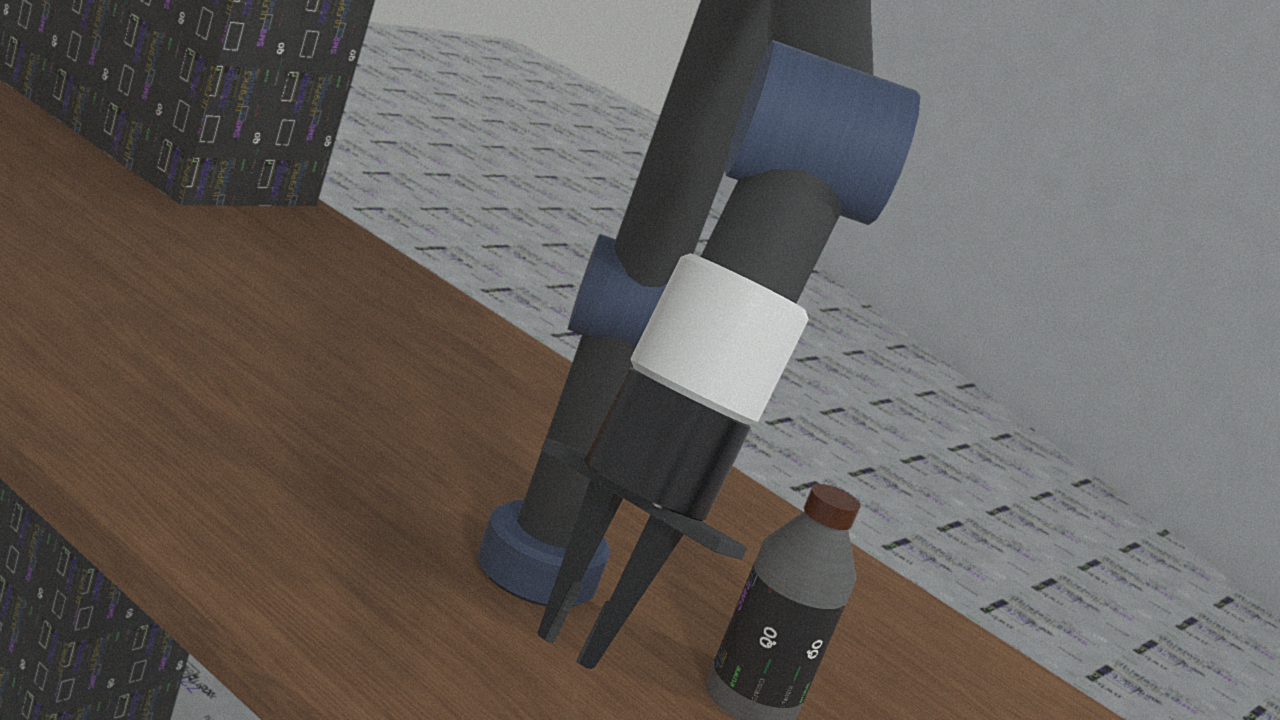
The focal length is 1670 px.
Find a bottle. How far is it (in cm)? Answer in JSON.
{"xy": [787, 611], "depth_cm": 95.3}
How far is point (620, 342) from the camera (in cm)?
97.7
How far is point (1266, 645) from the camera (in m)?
3.515
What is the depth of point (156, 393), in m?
1.112
